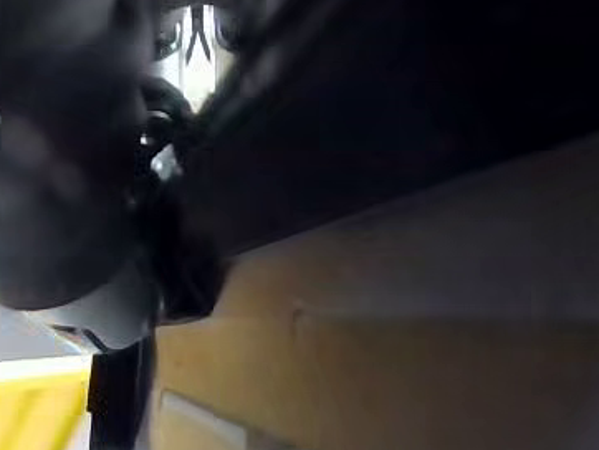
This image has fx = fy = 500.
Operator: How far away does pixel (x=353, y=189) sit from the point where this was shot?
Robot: 2.6 inches
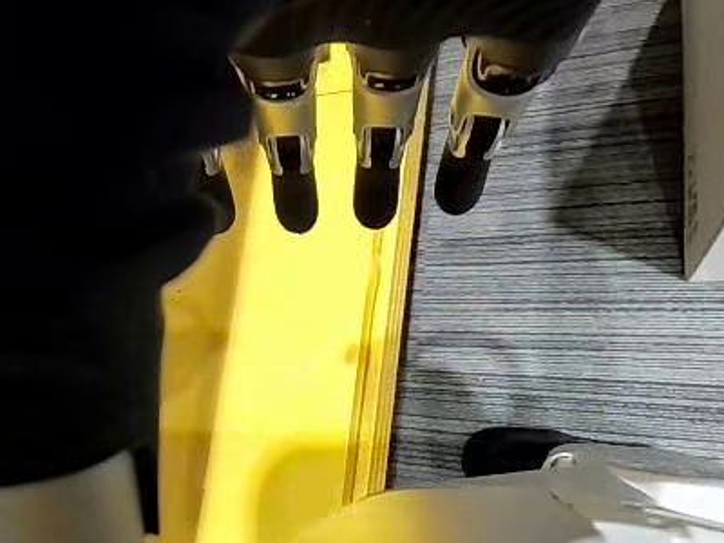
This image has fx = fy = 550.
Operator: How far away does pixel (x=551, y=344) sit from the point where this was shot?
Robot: 22.0 inches
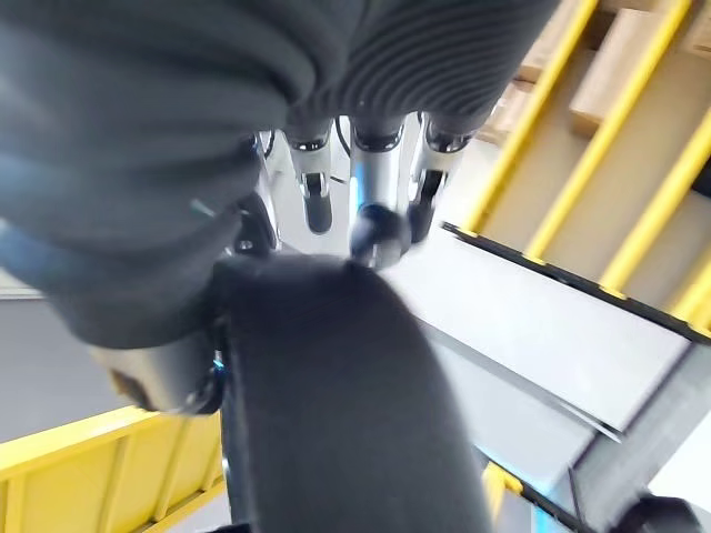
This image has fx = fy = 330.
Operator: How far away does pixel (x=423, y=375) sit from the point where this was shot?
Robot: 2.6 inches
